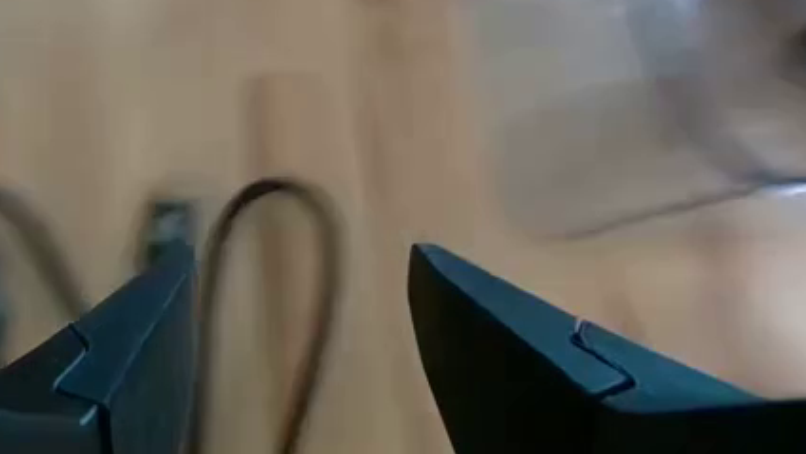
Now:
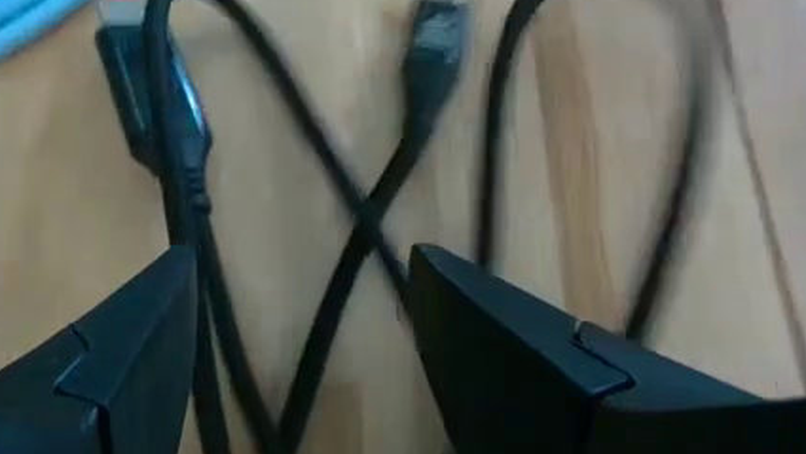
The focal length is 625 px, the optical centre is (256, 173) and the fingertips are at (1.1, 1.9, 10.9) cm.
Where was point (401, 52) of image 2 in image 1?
[142, 248]
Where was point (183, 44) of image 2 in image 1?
out of view
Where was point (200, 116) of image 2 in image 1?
out of view
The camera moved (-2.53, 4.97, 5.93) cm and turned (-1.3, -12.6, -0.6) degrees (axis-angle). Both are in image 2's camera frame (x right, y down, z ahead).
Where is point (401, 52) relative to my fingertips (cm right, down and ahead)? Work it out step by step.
Same point in image 1: (142, 248)
Lens distortion: small
With the camera's turn undone = (142, 248) rotated by (1.3, 12.6, 0.6) degrees = (280, 232)
Shift in y = 232 - 52 = 180 px
Pixels from centre = 232 - 173 = 59 px
Depth = (focal length * move down - pixels from centre * move ahead) / shift = (625 * 4.97 - 59 * 5.93) / 180 = (3106.25 - 349.87) / 180 = 2756.38 / 180 = 15.3 cm
Right of the camera = (x - centre x) * depth / focal length = (401 - 256) * 15.3 / 625 = 3.5 cm
Down from the camera = (y - centre y) * depth / focal length = (52 - 173) * 15.3 / 625 = -3.0 cm
From the fingertips = (right, down, depth) - fingertips = (3.5, -3.0, 15.3) - (1.1, 1.9, 10.9) = (2.4, -4.9, 4.4) cm
Between the fingers? no
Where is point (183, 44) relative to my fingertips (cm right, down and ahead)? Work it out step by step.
Same point in image 1: out of view, so can't triangulate
Depth by eye ~ 16.2 cm
Right of the camera = (x - centre x) * depth / focal length = (183 - 256) * 16.2 / 625 = -1.9 cm
Down from the camera = (y - centre y) * depth / focal length = (44 - 173) * 16.2 / 625 = -3.3 cm
From the fingertips = (right, down, depth) - fingertips = (-1.9, -3.3, 16.2) - (1.1, 1.9, 10.9) = (-3.0, -5.2, 5.3) cm
Between the fingers? no
